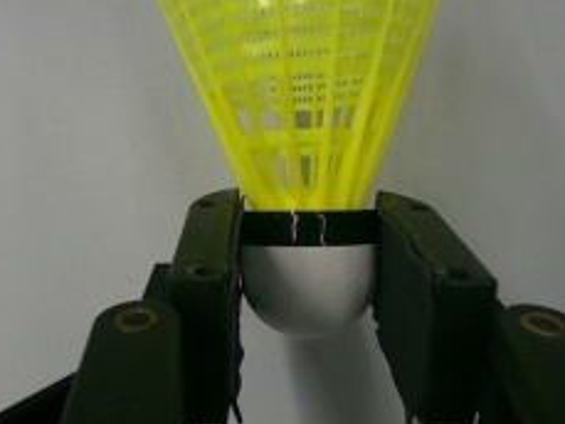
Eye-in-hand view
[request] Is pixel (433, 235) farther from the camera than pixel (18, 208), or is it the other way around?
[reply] pixel (18, 208)
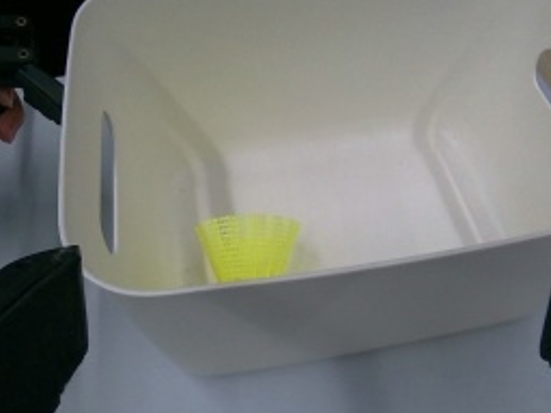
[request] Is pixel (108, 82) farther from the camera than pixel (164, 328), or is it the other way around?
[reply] pixel (108, 82)
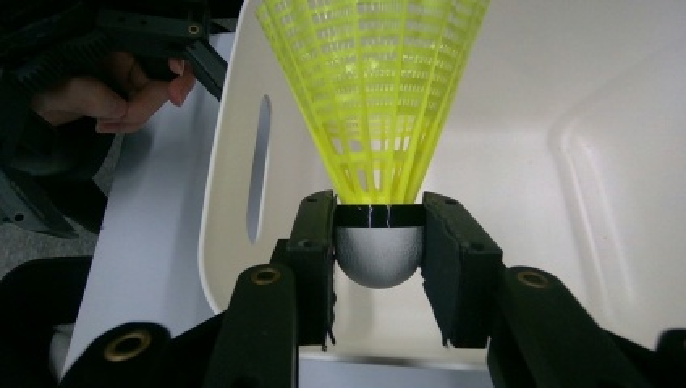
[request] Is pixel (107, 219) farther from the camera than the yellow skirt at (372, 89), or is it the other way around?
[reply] pixel (107, 219)
